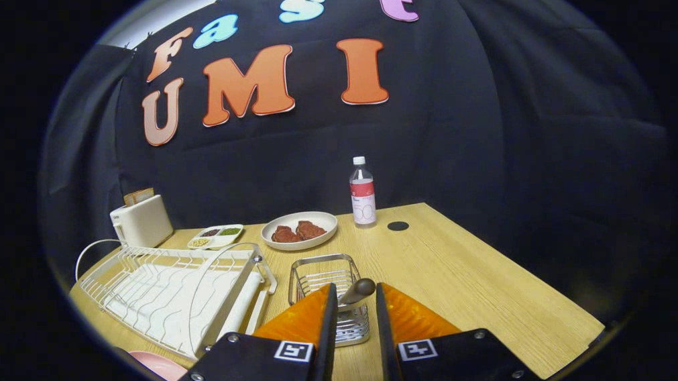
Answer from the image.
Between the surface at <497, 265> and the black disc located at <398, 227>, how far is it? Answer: Approx. 0.261 m
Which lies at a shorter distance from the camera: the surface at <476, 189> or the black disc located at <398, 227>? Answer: The black disc located at <398, 227>
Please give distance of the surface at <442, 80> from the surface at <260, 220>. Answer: Approx. 0.842 m
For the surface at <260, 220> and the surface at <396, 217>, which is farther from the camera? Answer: The surface at <260, 220>
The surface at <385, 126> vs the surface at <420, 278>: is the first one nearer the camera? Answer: Nope
